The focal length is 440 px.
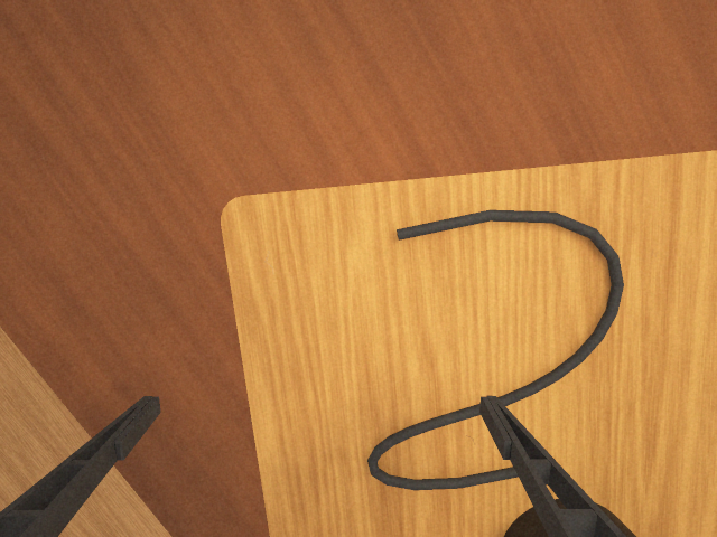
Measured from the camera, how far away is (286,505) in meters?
0.21

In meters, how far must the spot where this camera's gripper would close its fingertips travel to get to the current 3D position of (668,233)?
0.16

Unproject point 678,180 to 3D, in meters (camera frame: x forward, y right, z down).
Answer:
(0.175, 0.127, -0.035)

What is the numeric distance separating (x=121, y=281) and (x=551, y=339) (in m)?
0.18

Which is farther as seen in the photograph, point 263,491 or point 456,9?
point 263,491

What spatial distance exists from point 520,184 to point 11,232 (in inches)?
8.19

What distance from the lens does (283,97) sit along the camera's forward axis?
17.1 centimetres

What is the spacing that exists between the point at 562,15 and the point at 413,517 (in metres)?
0.22

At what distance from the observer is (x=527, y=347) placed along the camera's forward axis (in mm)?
190

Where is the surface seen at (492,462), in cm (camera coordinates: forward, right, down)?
(20.1, 6.1, 8.8)

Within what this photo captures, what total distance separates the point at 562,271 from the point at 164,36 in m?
0.18

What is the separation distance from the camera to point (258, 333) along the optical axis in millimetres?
189

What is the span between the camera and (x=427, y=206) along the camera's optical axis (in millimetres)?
178

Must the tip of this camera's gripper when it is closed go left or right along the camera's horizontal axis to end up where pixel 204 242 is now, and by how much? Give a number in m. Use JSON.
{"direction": "left", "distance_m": 0.052}

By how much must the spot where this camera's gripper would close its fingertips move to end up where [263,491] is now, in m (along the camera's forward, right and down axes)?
(0.076, -0.033, 0.064)

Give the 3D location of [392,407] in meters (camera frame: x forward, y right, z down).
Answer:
(0.196, 0.015, 0.062)

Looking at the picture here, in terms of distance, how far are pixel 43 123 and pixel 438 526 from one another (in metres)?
0.24

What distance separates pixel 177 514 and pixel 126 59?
200 millimetres

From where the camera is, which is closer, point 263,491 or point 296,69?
point 296,69

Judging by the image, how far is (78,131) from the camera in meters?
0.17

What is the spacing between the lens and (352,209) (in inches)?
7.03

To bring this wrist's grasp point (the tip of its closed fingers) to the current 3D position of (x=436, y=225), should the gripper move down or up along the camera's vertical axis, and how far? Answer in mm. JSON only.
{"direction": "up", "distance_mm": 57}

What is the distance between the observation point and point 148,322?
0.19m

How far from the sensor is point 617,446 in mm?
199
